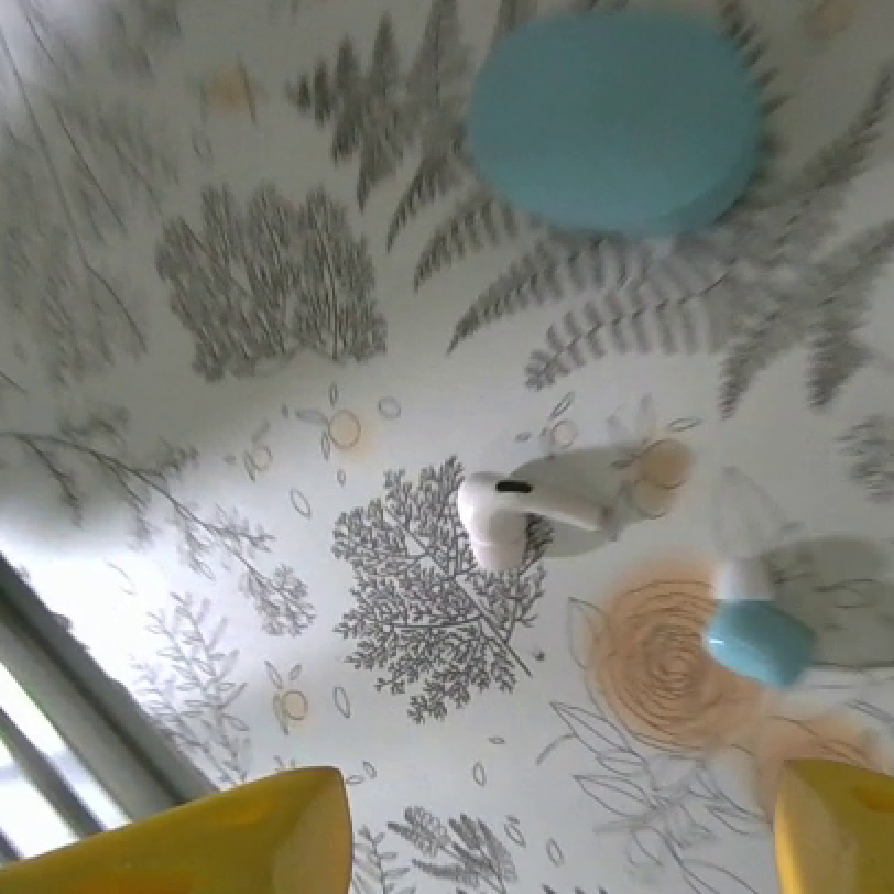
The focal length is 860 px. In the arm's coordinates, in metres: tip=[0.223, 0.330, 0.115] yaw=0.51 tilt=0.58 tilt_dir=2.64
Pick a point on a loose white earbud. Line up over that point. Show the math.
Loose white earbud: at (542, 503)
Where the gripper would land: (709, 660)
Error right in the image ≈ -0.033 m
Error up in the image ≈ 0.035 m
Image right, in the arm's axes = (cos(yaw), sin(yaw)) = (cos(0.51), sin(0.51)) = (0.873, 0.488)
Image up, in the arm's axes = (-sin(yaw), cos(yaw)) = (-0.488, 0.873)
Move = error right · image right + error up · image up = -0.033 · (0.873, 0.488) + 0.035 · (-0.488, 0.873) = (-0.046, 0.014) m
Target = tip + move = (0.223, 0.330) + (-0.046, 0.014) = (0.177, 0.344) m
Length of the move = √((-0.046)² + 0.014²) = 0.048 m
Lined up already (within 0.02 m)? 0.048 ≥ 0.02, so no
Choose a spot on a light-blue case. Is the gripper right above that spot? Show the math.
Light-blue case: at (611, 122)
Where the gripper would land: (709, 660)
Error right in the image ≈ -0.011 m
Error up in the image ≈ 0.109 m
Image right, in the arm's axes = (cos(yaw), sin(yaw)) = (cos(0.51), sin(0.51)) = (0.873, 0.488)
Image up, in the arm's axes = (-sin(yaw), cos(yaw)) = (-0.488, 0.873)
Move = error right · image right + error up · image up = -0.011 · (0.873, 0.488) + 0.109 · (-0.488, 0.873) = (-0.063, 0.090) m
Target = tip + move = (0.223, 0.330) + (-0.063, 0.090) = (0.160, 0.420) m
Length of the move = √((-0.063)² + 0.090²) = 0.110 m
Lined up (within 0.02 m)? 0.110 ≥ 0.02, so no
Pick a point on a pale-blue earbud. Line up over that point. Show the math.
Pale-blue earbud: at (749, 624)
Where the gripper would land: (709, 660)
Error right in the image ≈ 0.010 m
Error up in the image ≈ 0.009 m
Image right, in the arm's axes = (cos(yaw), sin(yaw)) = (cos(0.51), sin(0.51)) = (0.873, 0.488)
Image up, in the arm's axes = (-sin(yaw), cos(yaw)) = (-0.488, 0.873)
Move = error right · image right + error up · image up = 0.010 · (0.873, 0.488) + 0.009 · (-0.488, 0.873) = (0.004, 0.013) m
Target = tip + move = (0.223, 0.330) + (0.004, 0.013) = (0.227, 0.343) m
Length of the move = √(0.004² + 0.013²) = 0.014 m
Lined up already (within 0.02 m)? 0.014 < 0.02, so yes
